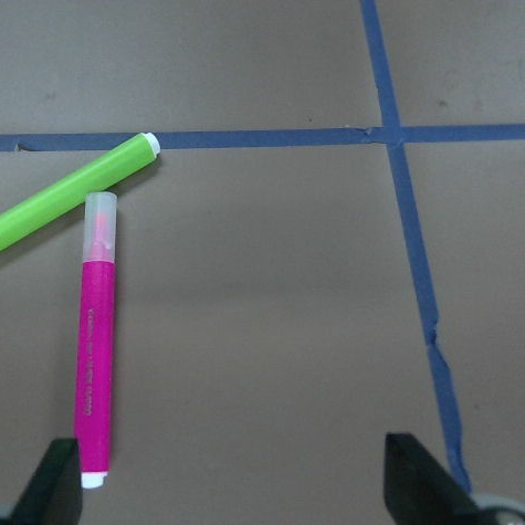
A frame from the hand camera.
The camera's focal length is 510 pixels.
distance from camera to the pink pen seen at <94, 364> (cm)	23
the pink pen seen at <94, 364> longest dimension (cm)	13
